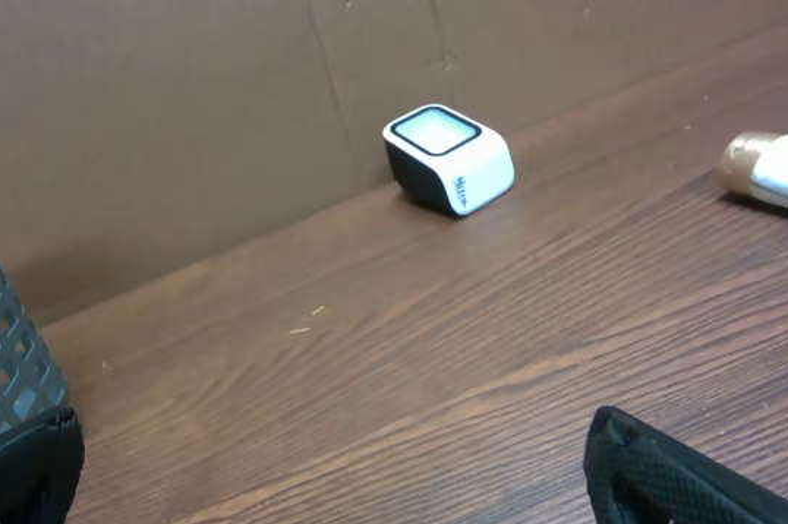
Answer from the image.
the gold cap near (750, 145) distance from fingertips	429 mm
